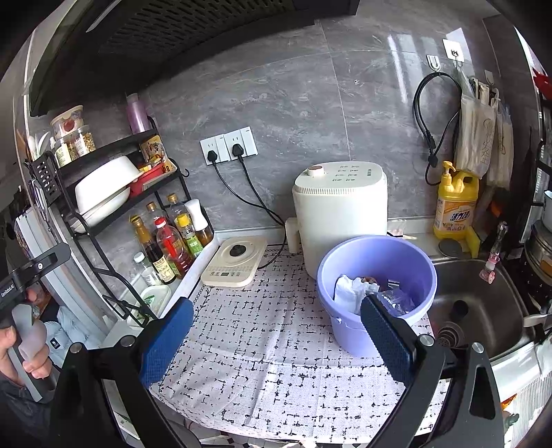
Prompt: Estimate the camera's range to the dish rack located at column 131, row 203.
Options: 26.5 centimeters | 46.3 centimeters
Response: 46.3 centimeters

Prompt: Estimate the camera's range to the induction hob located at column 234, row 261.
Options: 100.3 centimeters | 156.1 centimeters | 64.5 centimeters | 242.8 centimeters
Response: 64.5 centimeters

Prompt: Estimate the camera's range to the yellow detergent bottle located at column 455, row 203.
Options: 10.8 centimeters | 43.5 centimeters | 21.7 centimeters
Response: 43.5 centimeters

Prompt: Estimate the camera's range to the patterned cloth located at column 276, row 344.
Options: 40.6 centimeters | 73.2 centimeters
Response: 40.6 centimeters

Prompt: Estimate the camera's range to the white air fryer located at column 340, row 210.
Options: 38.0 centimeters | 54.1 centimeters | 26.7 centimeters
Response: 38.0 centimeters

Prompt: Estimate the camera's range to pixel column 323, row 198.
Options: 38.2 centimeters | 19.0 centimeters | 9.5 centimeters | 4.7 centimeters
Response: 38.2 centimeters

